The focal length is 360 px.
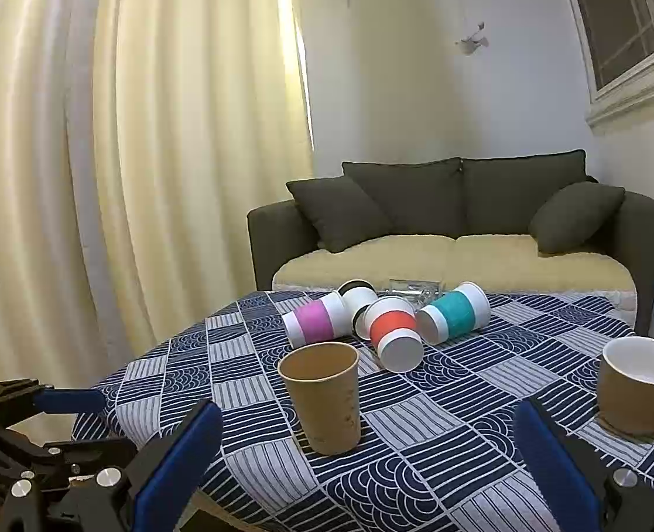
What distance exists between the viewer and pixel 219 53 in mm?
1296

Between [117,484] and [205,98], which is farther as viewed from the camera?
[205,98]

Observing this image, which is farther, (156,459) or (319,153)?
(319,153)

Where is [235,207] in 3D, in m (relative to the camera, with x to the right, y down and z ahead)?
(-0.384, -0.250, 1.466)

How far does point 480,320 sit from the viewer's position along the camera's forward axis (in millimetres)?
472

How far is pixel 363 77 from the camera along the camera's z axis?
164.3cm

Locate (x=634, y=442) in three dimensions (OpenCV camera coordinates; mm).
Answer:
(273, 152, 202)

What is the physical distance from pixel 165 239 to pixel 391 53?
133.9cm

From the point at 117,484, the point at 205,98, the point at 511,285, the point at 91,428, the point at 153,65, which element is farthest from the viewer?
the point at 205,98

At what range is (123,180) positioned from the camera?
0.968 metres

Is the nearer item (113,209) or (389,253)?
(113,209)

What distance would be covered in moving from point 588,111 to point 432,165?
79.3cm

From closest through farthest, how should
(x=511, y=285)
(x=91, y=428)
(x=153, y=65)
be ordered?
(x=91, y=428)
(x=511, y=285)
(x=153, y=65)

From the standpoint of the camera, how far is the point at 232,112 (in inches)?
55.78

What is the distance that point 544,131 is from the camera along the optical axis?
51.66 inches

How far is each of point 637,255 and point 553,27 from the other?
3.812ft

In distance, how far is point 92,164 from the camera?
0.789 metres

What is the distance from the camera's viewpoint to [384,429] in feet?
1.039

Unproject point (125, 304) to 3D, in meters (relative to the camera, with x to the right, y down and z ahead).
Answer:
(-0.611, 0.101, 0.961)

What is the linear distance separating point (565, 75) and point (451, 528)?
5.719ft

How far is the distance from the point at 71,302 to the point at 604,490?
1047 mm

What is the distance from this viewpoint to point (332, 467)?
275 millimetres

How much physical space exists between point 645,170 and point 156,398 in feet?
4.330
